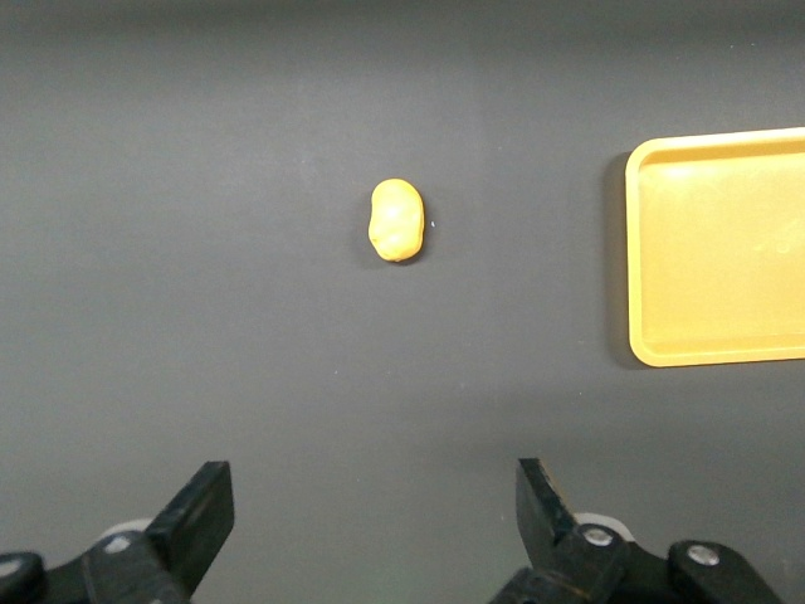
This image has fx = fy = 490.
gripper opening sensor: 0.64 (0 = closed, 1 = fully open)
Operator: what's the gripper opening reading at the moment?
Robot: the gripper opening reads 0.64.
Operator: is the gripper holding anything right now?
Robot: no, the gripper is open and isn't holding or touching anything.
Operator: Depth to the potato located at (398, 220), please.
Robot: 55.2 cm
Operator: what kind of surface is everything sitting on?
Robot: it's a plain, flat grey surface.
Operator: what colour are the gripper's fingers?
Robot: mostly black
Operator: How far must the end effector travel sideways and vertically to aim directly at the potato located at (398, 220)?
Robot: right 0.0 cm, up 12.6 cm
